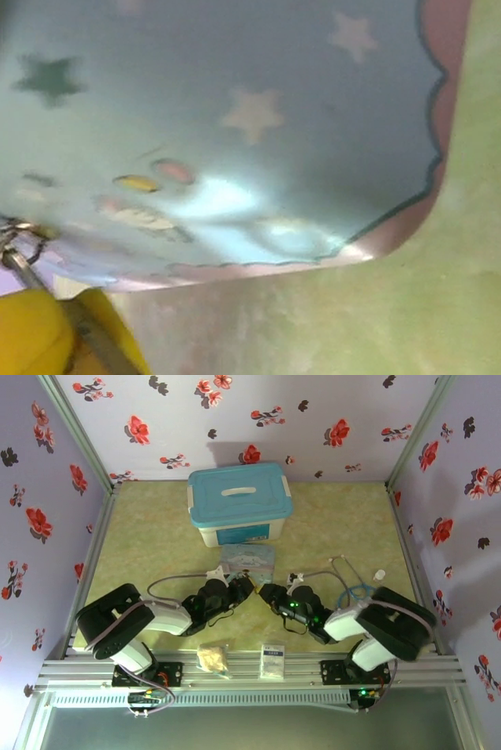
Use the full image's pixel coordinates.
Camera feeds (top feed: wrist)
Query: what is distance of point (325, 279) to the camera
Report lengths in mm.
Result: 165
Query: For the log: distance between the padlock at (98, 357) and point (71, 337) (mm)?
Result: 7
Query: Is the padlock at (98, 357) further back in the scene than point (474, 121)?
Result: Nope.
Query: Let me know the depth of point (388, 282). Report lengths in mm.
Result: 143
